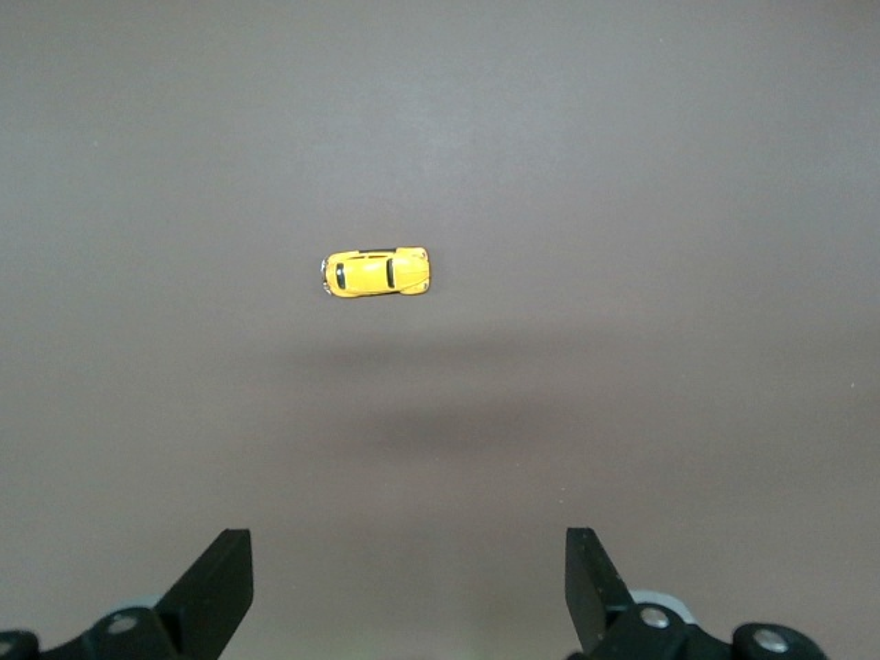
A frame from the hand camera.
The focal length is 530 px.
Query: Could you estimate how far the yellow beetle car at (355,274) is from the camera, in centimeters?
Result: 53.1
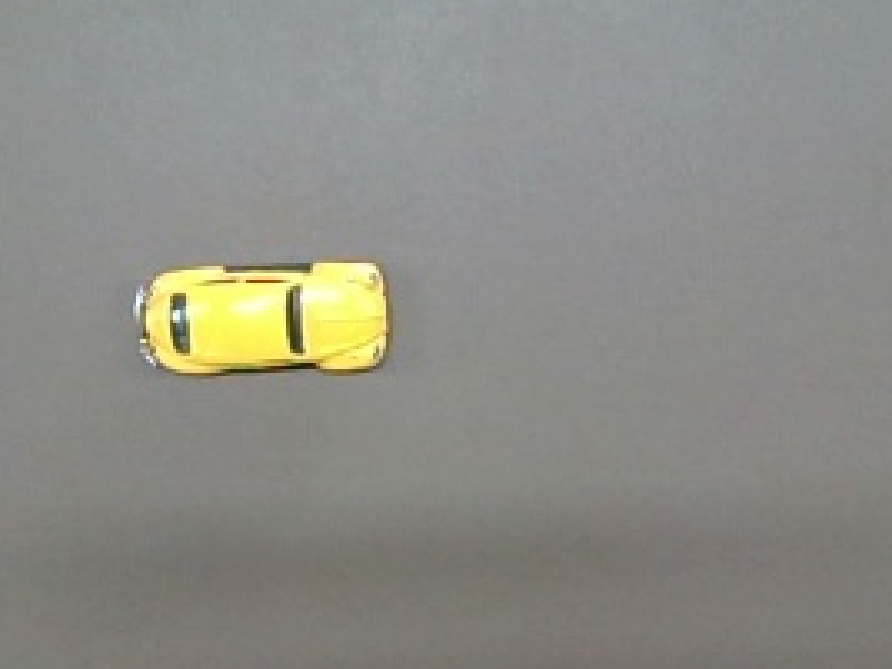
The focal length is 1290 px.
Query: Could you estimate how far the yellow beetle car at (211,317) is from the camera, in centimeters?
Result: 55.2
